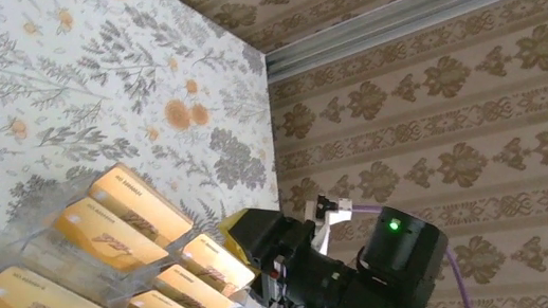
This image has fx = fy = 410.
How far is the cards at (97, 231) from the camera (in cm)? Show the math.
Actual size ~ 7.9 cm
Edge pixels: (66, 209), (144, 264)
Size in pixels = sqrt((144 - 66)**2 + (264 - 209)**2) = 95 px
Depth = focal length * actual size / size in pixels = 410 * 7.9 / 95 = 34.1 cm
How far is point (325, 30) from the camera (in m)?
0.707
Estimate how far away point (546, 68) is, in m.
0.568
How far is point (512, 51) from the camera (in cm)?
59.2
